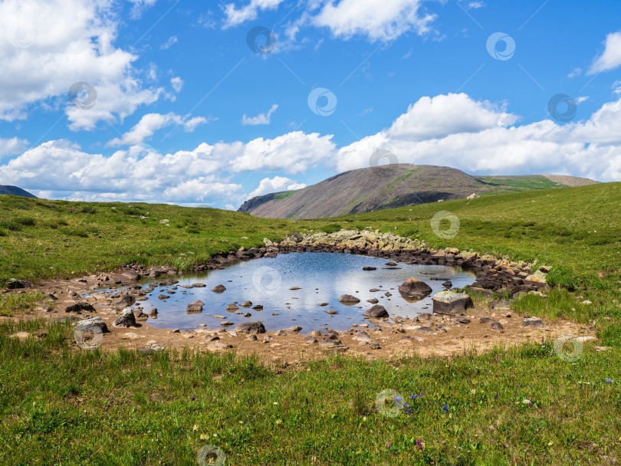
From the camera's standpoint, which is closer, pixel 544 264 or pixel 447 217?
pixel 544 264

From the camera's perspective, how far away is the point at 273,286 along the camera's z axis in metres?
26.2

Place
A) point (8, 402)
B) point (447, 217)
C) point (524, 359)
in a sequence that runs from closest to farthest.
point (8, 402)
point (524, 359)
point (447, 217)

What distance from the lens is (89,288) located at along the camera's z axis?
2194cm

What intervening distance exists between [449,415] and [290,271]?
26660 mm

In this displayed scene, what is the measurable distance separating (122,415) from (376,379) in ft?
19.7

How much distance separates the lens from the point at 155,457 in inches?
225

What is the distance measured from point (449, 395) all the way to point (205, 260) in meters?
31.2

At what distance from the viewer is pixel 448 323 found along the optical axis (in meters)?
16.5

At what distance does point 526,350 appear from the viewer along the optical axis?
10609 millimetres

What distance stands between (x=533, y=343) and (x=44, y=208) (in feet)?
192

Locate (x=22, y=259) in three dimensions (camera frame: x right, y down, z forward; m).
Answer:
(-20.29, 1.86, 23.66)

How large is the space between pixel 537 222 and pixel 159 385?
52.3 m

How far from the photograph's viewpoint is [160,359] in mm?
10562

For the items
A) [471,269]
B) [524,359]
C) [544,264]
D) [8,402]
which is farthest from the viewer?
[471,269]

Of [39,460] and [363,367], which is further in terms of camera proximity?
[363,367]

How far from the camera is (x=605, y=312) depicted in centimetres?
1473

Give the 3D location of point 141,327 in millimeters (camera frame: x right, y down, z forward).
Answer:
(-7789, 4362, 15461)

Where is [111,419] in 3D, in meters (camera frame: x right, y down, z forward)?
(-4.11, 3.86, 6.93)

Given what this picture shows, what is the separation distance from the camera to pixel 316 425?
22.1 ft

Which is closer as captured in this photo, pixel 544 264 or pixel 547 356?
pixel 547 356

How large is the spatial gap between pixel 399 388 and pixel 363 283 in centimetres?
1912

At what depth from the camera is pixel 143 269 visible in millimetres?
29641
